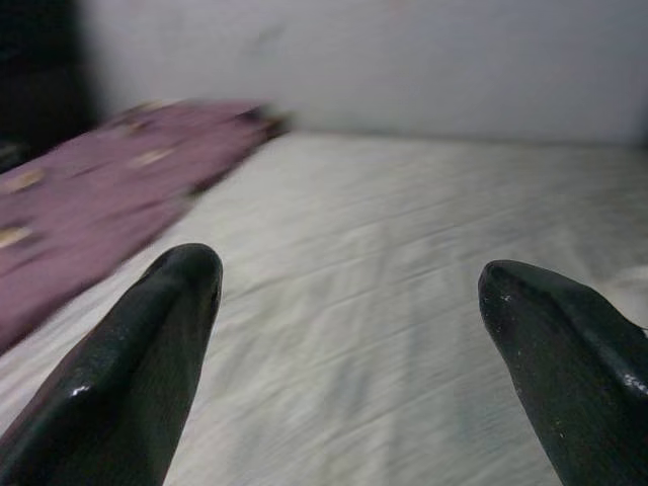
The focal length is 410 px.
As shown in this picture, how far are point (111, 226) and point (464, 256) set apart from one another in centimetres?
69.0

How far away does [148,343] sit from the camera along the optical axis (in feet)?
0.212

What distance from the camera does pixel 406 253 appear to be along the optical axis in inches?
29.55

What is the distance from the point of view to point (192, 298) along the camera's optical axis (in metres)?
0.083

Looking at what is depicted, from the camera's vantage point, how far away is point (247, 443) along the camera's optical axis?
1.459 ft

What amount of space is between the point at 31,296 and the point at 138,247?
197 millimetres

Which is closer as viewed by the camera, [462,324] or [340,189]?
[462,324]

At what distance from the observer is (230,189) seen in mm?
1018

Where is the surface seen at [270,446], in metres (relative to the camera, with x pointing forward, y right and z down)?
(0.441, -0.060, 0.220)

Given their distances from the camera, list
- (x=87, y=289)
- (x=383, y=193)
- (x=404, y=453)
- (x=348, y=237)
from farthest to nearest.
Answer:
1. (x=383, y=193)
2. (x=348, y=237)
3. (x=87, y=289)
4. (x=404, y=453)

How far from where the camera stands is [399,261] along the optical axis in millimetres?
729

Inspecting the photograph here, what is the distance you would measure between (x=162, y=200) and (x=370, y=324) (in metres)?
0.569

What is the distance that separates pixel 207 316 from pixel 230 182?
100.1 centimetres

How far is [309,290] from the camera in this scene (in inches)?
26.37

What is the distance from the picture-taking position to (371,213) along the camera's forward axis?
0.887 metres

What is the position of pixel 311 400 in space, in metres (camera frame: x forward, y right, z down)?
(0.490, -0.018, 0.190)

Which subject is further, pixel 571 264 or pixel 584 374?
pixel 571 264

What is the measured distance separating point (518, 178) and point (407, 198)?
30.0 centimetres

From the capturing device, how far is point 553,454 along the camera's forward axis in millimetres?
74

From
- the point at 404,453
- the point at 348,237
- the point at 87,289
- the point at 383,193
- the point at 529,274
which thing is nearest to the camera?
the point at 529,274

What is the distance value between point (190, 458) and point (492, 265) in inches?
17.41

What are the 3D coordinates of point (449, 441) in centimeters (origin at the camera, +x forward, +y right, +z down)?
(44.2, 13.2, 21.6)
